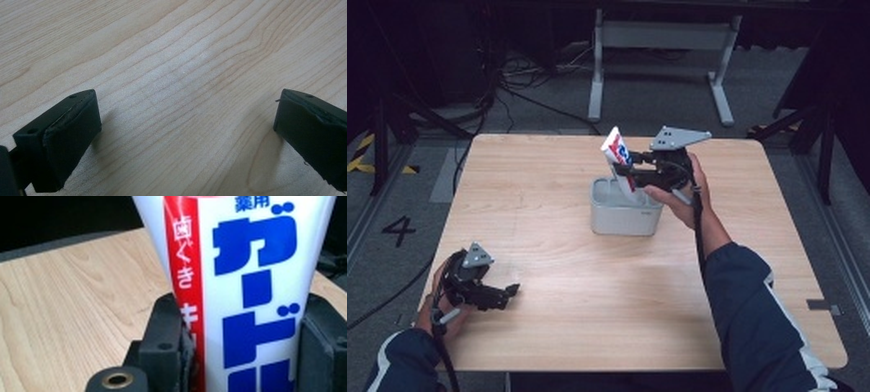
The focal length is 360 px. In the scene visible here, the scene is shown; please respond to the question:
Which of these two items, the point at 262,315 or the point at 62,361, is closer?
the point at 262,315

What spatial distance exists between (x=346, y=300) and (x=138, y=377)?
40.5cm

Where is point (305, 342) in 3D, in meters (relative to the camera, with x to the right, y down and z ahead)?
(0.031, 0.011, 0.081)

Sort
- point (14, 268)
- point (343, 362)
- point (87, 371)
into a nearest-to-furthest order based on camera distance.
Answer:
point (343, 362) → point (87, 371) → point (14, 268)

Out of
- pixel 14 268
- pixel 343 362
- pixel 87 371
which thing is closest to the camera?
pixel 343 362

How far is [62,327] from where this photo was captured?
378 mm

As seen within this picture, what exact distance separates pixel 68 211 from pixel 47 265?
0.248 metres

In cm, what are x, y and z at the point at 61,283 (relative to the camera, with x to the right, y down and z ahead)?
(-12.8, -1.2, 43.3)

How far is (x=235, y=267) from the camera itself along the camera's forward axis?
0.076 metres

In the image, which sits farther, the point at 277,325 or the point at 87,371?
the point at 87,371

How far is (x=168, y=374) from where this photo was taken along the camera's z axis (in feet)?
0.241

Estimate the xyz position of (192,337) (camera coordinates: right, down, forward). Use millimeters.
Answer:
(4, 10, 83)

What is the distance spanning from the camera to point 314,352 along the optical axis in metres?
0.077

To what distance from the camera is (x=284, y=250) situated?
76mm

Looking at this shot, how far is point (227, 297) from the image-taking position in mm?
79

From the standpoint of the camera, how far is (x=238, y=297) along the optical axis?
3.10 inches

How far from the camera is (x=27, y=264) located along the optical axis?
0.460m

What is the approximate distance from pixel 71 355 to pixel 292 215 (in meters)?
0.310

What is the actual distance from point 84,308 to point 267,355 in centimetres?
33.6

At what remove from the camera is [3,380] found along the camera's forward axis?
0.328 m

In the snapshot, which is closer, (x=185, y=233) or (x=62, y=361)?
(x=185, y=233)
